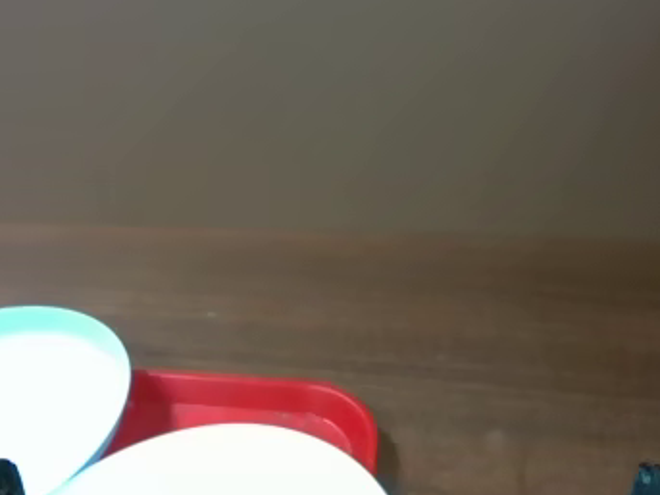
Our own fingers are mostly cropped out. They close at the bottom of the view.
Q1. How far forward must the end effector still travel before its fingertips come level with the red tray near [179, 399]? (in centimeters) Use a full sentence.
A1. Only counting the approach direction, the red tray near [179, 399] is forward of the fingertip plane by 24.7 cm.

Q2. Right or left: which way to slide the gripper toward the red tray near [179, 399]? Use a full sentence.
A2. For alignment with the red tray near [179, 399], the direction of travel is left.

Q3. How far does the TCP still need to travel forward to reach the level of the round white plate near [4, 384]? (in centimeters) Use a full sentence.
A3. The fingertips would come level with the round white plate near [4, 384] after a forward move of 25.6 cm.

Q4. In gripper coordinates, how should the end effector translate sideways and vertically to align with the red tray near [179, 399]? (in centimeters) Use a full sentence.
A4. The sideways and vertical offset from the gripper's axis to the red tray near [179, 399] is 9.3 cm to the left and 16.8 cm down.

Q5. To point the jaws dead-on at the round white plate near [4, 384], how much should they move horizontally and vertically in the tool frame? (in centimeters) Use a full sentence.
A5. The in-plane displacement from the gripper axis to the round white plate near [4, 384] amounts to 20.7 cm to the left and 16.4 cm down.

